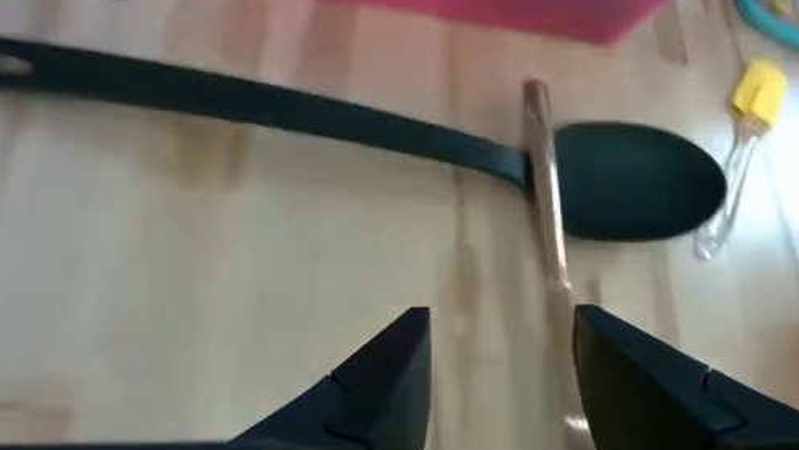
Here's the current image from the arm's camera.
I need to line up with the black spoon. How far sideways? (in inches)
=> right by 3.1
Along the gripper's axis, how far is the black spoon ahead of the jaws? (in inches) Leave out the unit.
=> 6.7
